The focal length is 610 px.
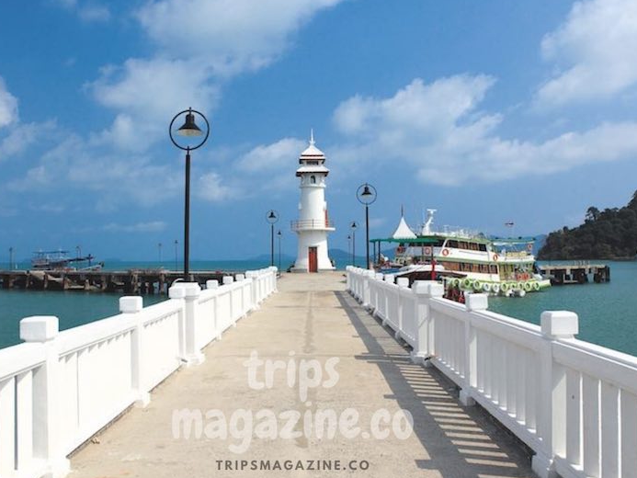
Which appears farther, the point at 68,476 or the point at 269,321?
the point at 269,321

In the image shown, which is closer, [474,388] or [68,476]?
[68,476]

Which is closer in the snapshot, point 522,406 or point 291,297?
point 522,406

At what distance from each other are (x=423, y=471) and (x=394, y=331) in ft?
24.3

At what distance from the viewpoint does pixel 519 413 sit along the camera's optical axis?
486cm

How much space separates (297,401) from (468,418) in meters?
1.70

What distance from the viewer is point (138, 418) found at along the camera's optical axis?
5654 millimetres

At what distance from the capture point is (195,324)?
851 centimetres

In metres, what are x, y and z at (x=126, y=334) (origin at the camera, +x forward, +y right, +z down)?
(5.87, -1.89, 0.94)

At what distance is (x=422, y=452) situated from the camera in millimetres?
4733

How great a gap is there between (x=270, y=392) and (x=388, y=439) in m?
1.96

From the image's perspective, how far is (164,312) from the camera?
7256 mm

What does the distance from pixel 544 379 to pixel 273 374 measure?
4.14 m

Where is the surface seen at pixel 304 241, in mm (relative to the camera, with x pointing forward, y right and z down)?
(44986, -1043, 184)

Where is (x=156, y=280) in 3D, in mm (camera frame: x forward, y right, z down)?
(59442, -16110, 4183)

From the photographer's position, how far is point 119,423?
17.9ft

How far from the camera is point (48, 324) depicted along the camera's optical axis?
13.0 ft

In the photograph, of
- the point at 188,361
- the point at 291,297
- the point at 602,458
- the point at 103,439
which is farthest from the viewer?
the point at 291,297

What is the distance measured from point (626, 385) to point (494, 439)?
2.09 m

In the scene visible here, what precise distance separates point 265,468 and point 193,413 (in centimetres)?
170

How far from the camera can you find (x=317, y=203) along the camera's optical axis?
45570mm

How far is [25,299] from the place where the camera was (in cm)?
5131

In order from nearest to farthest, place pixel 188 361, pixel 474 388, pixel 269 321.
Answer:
pixel 474 388
pixel 188 361
pixel 269 321
